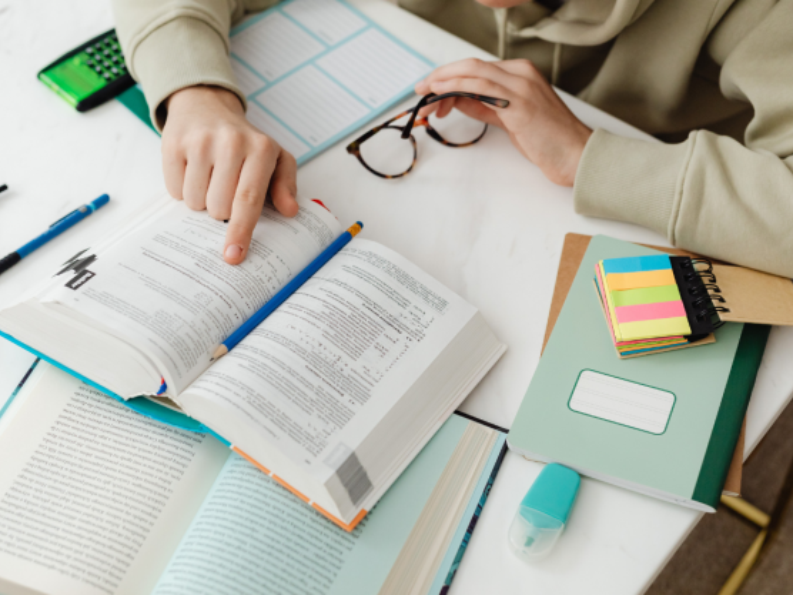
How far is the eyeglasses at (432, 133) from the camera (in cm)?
80.4
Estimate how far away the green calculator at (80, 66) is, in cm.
84.6
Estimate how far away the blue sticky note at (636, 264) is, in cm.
64.5
